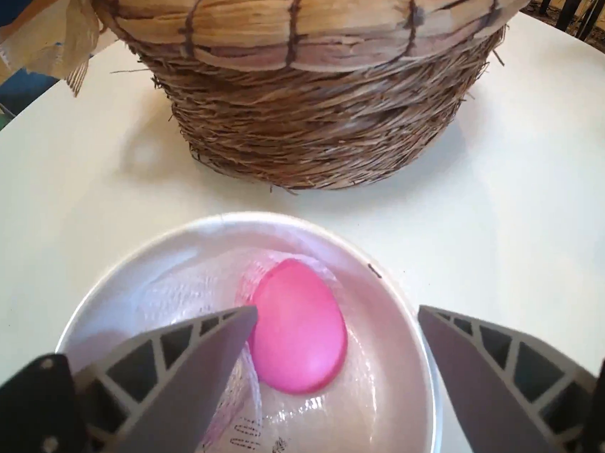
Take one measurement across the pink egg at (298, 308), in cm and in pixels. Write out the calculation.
Actual span ≈ 5.1 cm
Endpoints: (297, 394), (299, 261)
Span in the image = sqrt((299 - 297)^2 + (394 - 261)^2) = 133 px
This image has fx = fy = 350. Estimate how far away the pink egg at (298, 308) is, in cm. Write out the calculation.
Distance = focal length * actual span / span in the image = 350 * 5.1 / 133 = 13.4 cm
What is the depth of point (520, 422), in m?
0.069
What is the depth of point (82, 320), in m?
0.123
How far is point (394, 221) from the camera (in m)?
0.205
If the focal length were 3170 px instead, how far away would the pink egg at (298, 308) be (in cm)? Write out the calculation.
Distance = focal length * actual span / span in the image = 3170 * 5.1 / 133 = 121.6 cm
